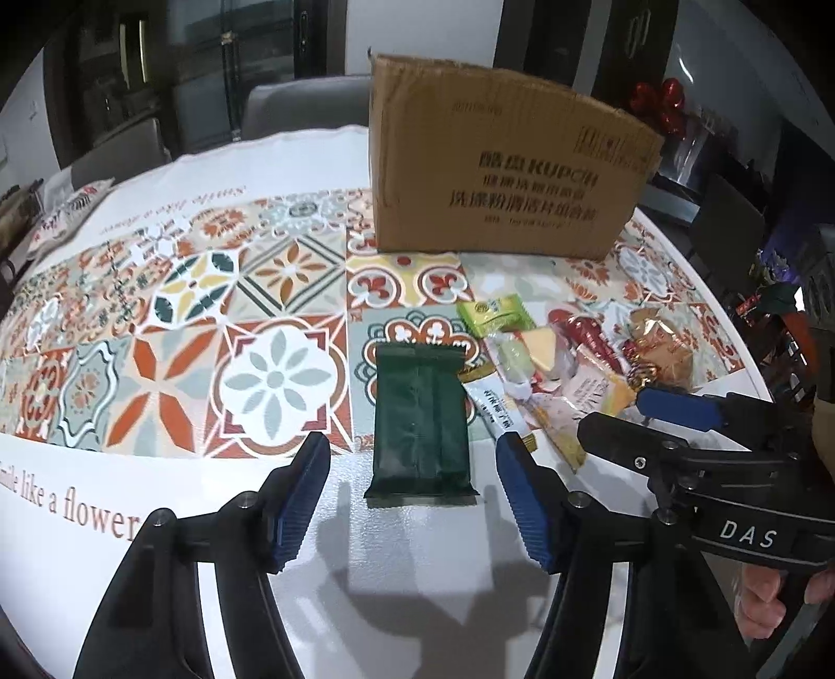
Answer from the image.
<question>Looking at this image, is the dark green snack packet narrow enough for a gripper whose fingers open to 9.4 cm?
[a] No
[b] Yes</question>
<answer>[b]</answer>
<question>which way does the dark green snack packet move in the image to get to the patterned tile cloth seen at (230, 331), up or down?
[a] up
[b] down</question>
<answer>[a]</answer>
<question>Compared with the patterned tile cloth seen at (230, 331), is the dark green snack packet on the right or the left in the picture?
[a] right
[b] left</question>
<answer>[a]</answer>
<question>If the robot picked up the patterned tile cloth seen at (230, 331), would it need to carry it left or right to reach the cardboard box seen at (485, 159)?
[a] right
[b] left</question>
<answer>[a]</answer>
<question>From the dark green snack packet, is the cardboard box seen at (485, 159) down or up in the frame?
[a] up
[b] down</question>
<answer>[a]</answer>
